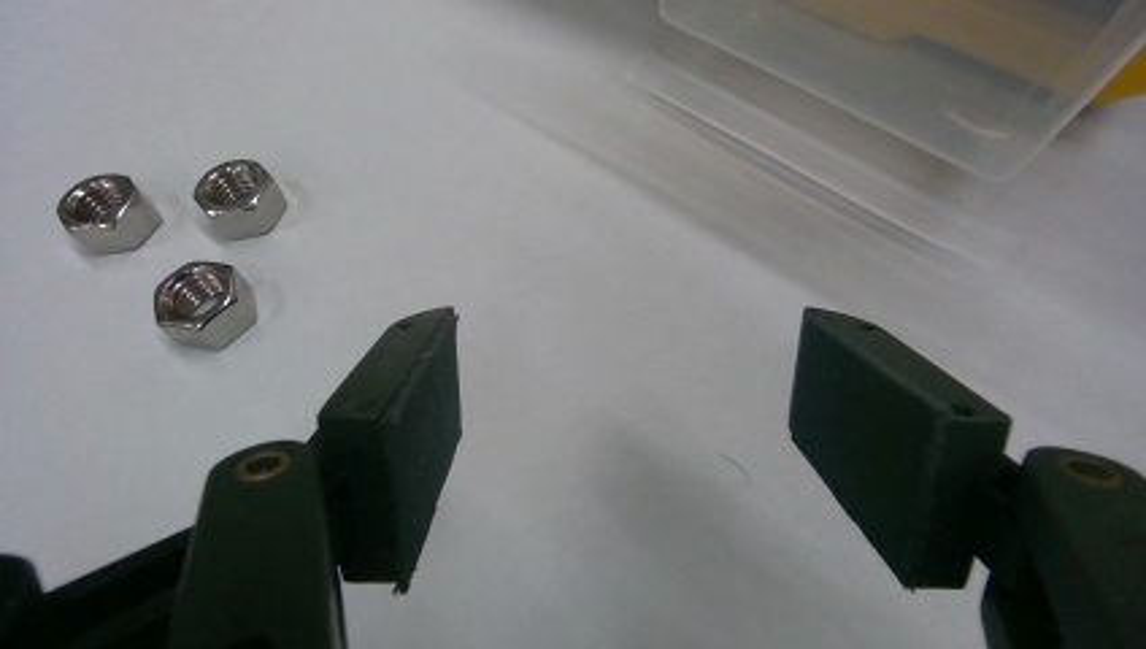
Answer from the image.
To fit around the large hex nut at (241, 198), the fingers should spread 2.0 centimetres.
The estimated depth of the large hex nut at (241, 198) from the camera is 18.0 centimetres.
